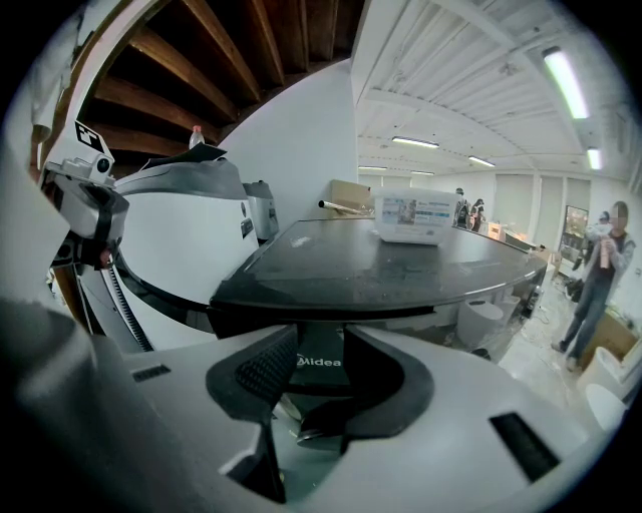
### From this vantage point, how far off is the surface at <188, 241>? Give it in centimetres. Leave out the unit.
27.2

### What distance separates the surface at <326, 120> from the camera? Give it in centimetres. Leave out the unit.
117.9

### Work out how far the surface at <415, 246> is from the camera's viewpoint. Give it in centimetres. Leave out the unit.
24.3

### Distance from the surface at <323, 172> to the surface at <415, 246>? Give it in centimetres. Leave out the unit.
138.1

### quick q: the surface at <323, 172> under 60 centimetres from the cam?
No

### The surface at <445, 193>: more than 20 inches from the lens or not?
No

